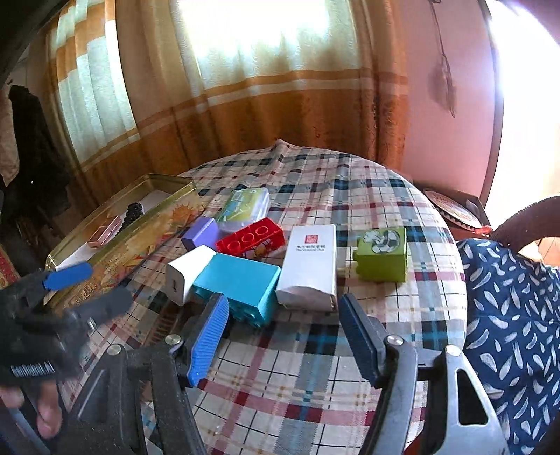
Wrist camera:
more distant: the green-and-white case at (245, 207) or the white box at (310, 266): the green-and-white case
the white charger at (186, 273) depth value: 152 mm
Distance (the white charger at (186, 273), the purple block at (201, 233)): 61 mm
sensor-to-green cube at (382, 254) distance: 143 mm
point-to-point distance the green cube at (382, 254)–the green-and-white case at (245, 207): 162 mm
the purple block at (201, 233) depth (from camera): 204 mm
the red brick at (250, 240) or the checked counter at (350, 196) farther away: the checked counter
